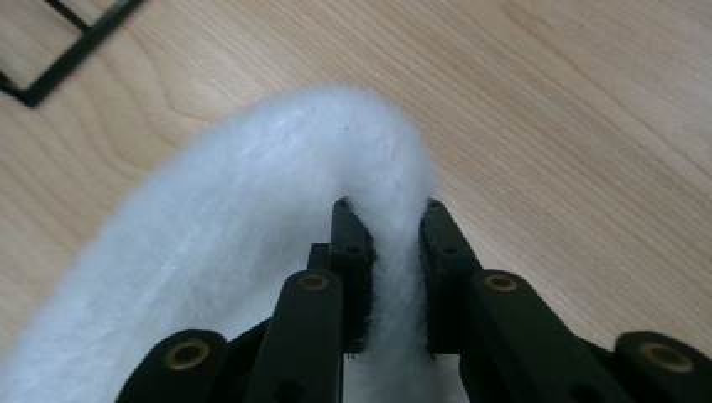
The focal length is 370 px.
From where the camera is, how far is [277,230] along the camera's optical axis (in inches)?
4.08

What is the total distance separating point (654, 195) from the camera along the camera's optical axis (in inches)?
4.80

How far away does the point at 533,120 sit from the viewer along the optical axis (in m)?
0.126

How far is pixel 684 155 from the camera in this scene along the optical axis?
0.124 meters

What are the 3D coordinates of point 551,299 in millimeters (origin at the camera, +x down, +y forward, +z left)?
(32, 118, -64)

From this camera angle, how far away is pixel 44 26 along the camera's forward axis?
13.4 cm

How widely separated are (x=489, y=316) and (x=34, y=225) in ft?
0.478

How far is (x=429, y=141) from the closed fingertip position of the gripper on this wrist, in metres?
0.034

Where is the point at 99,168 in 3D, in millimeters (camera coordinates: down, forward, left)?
(-11, 126, 89)

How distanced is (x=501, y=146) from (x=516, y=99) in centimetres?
1.8

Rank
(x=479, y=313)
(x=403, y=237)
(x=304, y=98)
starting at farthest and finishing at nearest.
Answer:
1. (x=304, y=98)
2. (x=403, y=237)
3. (x=479, y=313)

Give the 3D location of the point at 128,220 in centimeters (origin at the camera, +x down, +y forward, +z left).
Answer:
(0.6, 10.9, 6.8)

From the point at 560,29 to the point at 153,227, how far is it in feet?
0.494

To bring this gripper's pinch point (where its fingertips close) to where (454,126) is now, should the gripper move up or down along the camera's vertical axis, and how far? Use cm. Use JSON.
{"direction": "up", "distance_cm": 3.2}

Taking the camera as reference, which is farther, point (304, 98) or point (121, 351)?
point (304, 98)

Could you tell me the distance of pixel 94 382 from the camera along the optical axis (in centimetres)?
9.4

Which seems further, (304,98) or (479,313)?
(304,98)

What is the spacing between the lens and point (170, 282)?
0.320ft

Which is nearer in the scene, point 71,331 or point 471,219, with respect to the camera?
point 71,331

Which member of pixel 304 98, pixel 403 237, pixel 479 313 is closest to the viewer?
pixel 479 313

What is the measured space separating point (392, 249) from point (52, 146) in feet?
0.410

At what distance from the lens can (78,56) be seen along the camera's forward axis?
5.18 inches

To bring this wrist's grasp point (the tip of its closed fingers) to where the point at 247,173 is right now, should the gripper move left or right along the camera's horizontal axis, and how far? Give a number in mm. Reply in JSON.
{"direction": "left", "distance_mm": 39}

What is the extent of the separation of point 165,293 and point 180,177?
0.032 m

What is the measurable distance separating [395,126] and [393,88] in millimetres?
26

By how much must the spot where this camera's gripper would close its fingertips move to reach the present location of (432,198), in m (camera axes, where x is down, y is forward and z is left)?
(-0.007, 0.003, -0.015)

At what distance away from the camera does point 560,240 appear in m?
0.120
